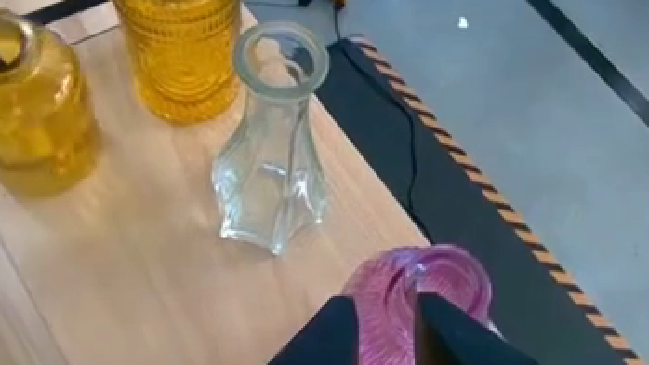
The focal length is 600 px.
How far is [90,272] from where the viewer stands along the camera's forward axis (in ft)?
1.016

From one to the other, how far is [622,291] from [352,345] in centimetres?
157.8

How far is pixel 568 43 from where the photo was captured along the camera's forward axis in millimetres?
1826

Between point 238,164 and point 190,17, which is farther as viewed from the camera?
point 238,164

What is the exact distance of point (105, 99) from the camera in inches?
14.15

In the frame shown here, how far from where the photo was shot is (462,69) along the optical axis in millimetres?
1719

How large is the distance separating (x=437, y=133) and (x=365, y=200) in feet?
4.205

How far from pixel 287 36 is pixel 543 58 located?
1706 mm

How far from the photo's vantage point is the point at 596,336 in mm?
1375

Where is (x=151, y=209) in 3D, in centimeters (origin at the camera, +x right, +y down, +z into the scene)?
(-9.5, 1.5, 33.1)

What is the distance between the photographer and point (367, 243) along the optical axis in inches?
13.34

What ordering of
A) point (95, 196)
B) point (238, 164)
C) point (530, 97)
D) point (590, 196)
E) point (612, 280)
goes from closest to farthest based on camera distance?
1. point (238, 164)
2. point (95, 196)
3. point (612, 280)
4. point (590, 196)
5. point (530, 97)

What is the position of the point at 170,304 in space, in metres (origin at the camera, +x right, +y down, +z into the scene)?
(-0.080, 0.063, 0.308)

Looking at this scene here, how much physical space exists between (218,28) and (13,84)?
0.098 m

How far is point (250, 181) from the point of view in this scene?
0.331 meters

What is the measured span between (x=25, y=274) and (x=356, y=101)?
1327 mm

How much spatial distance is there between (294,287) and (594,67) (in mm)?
1730

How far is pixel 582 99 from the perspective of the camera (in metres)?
1.729

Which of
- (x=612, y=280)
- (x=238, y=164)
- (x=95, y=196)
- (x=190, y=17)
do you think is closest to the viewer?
(x=190, y=17)

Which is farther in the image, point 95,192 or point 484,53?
point 484,53

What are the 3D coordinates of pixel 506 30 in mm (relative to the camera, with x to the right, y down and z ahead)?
(545, -451, 1815)

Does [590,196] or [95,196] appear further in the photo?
[590,196]

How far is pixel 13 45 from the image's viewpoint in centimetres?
25.7
